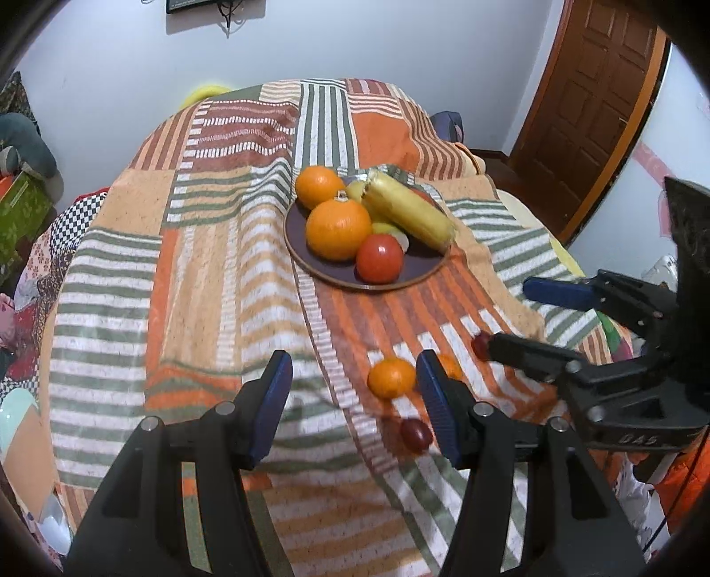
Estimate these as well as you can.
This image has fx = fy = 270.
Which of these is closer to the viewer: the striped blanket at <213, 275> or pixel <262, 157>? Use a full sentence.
Weighing the striped blanket at <213, 275> against pixel <262, 157> for camera distance, the nearer is the striped blanket at <213, 275>.
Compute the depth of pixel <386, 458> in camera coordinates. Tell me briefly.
Pixel <386, 458> sits 162mm from the camera.
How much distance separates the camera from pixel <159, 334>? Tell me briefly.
Looking through the camera, pixel <159, 334> is about 211mm away.
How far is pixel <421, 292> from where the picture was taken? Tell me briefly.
The camera sees pixel <421, 292> at a depth of 262mm.
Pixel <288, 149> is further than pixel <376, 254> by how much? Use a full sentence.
The additional distance from the camera to pixel <288, 149>, beyond pixel <376, 254>, is 147mm.
